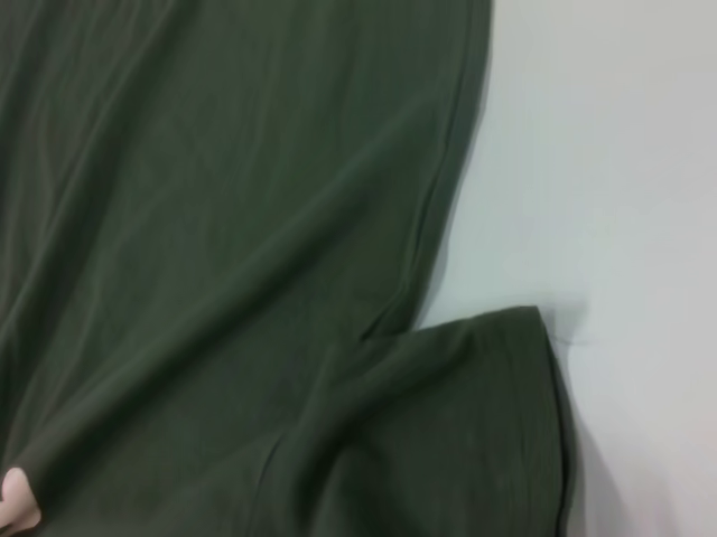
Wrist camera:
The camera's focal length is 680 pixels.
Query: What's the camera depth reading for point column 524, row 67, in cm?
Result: ~28.0 cm
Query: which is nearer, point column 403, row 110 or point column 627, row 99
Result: point column 627, row 99
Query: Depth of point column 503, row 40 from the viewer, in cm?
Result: ~29.0 cm
